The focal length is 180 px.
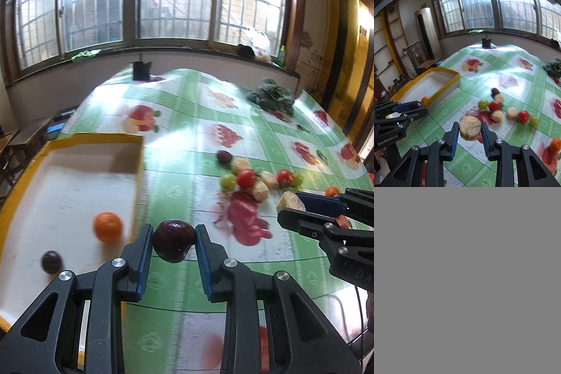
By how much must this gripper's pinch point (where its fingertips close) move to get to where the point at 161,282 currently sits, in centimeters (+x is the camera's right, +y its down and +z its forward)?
(-1.4, 6.3, 3.4)

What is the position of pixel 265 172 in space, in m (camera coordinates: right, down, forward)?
(0.132, -0.024, 0.277)

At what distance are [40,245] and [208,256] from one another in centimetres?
21.1

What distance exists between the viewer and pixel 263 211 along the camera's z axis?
9.38 inches

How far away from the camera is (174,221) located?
0.369 feet

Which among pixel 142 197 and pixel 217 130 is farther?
pixel 217 130

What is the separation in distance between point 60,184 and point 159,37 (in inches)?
55.85

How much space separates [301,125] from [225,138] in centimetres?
35.4

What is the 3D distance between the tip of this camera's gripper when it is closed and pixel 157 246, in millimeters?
25

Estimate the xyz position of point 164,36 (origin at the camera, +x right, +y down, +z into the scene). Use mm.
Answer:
(-144, -1198, 1023)

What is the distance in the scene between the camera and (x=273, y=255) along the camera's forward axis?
0.193m

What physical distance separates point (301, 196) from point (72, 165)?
0.322 metres

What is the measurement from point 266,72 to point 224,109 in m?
1.063

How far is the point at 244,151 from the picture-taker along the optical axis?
1.081ft

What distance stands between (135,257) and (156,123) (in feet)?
1.040

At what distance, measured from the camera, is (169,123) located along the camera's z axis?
1.194 feet

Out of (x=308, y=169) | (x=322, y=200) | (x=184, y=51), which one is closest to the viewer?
(x=322, y=200)

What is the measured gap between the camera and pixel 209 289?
7.0 centimetres

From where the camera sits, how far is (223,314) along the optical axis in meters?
0.145

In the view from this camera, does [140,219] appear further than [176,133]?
No

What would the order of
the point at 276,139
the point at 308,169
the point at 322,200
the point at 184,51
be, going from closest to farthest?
the point at 322,200 < the point at 308,169 < the point at 276,139 < the point at 184,51

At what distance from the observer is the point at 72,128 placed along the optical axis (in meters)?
0.294

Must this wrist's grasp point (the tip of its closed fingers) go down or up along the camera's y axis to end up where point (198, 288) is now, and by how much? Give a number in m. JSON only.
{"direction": "down", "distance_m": 0.070}

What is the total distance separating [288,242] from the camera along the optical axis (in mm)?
206

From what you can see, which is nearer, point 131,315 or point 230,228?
point 131,315

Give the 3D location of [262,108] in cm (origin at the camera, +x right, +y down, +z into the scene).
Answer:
(25.3, -25.7, 51.1)

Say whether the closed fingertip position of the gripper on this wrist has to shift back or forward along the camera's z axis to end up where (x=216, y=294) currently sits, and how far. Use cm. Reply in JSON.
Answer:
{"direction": "back", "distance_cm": 6.3}
